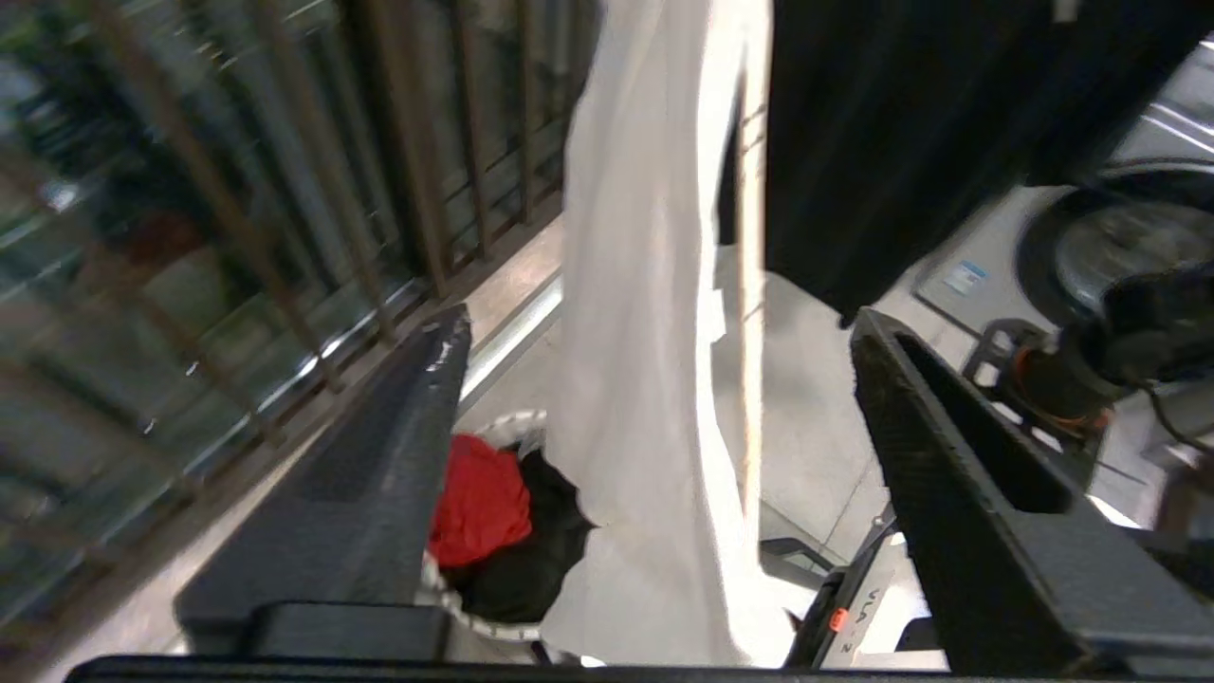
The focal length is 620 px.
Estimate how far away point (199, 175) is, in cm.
68.3
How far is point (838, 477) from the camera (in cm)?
136.3
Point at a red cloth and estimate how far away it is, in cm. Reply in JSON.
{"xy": [482, 515], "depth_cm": 96.5}
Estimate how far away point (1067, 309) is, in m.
1.309
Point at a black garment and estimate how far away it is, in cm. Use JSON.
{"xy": [507, 586], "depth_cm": 94.5}
